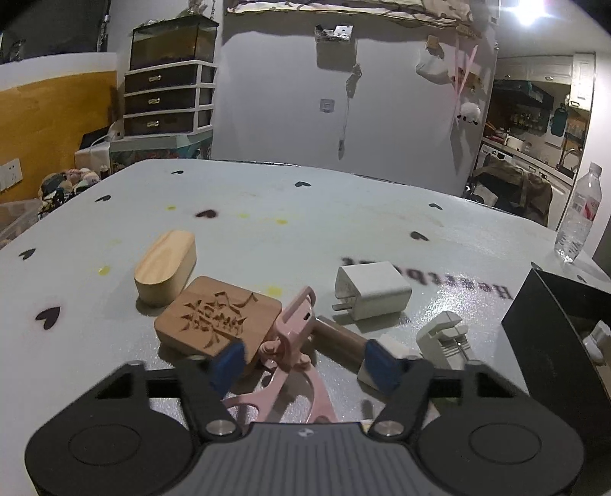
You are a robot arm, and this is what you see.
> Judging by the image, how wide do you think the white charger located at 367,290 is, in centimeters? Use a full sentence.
Edge to edge, the white charger located at 367,290 spans 6.5 cm.
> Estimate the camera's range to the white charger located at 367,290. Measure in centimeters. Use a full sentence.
The white charger located at 367,290 lies at roughly 21.6 cm from the camera.
